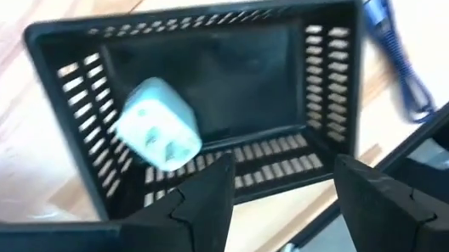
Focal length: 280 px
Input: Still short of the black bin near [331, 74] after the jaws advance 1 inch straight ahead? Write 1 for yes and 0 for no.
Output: 1
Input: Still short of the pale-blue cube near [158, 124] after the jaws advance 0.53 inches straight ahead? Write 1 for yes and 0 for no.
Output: 1
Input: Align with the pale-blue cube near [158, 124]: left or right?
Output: Left!
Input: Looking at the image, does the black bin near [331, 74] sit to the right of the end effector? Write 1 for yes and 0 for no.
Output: 1
